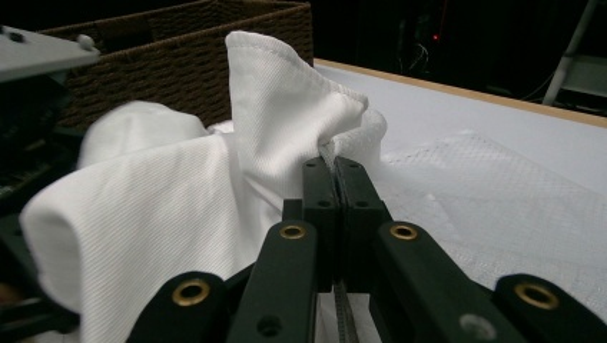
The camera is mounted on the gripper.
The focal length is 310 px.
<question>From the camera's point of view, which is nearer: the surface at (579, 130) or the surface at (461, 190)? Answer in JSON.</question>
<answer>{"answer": "surface at (461, 190)"}</answer>
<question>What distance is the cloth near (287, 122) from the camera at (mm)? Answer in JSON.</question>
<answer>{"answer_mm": 134}</answer>
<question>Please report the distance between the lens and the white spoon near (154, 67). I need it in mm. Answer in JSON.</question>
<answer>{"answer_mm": null}</answer>
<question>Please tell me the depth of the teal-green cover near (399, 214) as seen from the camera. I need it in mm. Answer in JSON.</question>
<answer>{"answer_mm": null}</answer>
